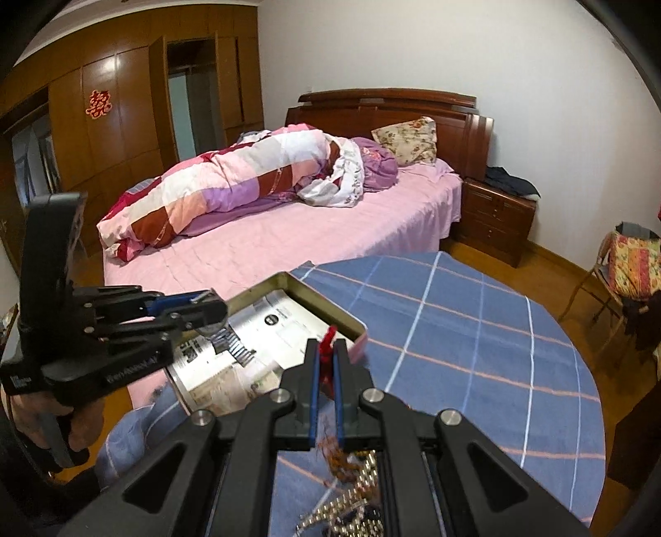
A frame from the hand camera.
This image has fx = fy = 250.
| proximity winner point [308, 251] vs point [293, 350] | point [293, 350] |
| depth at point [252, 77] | 233.3cm |
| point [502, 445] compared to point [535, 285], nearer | point [502, 445] |
